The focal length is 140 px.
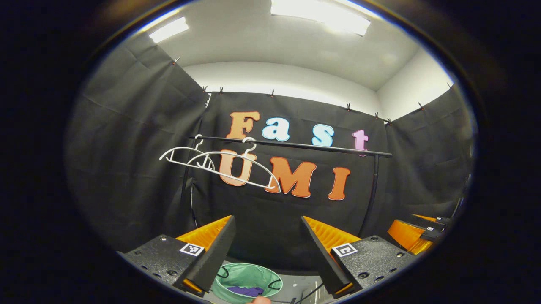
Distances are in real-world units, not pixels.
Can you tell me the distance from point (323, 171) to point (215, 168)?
82.9 centimetres

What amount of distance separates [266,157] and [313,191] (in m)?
0.438

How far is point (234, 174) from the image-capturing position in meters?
0.994

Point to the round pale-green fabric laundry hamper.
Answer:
(246, 278)

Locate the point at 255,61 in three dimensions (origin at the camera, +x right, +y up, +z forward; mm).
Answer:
(-276, 2004, 1979)

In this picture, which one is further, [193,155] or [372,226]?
[193,155]

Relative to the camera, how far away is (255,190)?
0.953m

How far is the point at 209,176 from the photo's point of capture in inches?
41.51

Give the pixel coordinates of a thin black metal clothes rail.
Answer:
[296,145]

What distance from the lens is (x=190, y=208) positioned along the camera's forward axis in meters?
1.006

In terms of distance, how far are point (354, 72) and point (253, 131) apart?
87.75 inches

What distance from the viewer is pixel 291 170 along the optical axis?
0.931 meters

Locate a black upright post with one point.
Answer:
(372,192)

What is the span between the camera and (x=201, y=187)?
3.352 ft

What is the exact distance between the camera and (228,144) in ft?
3.389

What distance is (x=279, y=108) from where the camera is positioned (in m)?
1.095

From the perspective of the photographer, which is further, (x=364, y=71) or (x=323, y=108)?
(x=364, y=71)

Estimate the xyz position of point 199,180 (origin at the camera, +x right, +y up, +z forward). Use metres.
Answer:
(-0.602, -0.256, 1.034)

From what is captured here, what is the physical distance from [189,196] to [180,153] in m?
0.443

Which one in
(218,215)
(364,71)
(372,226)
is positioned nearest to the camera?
(372,226)
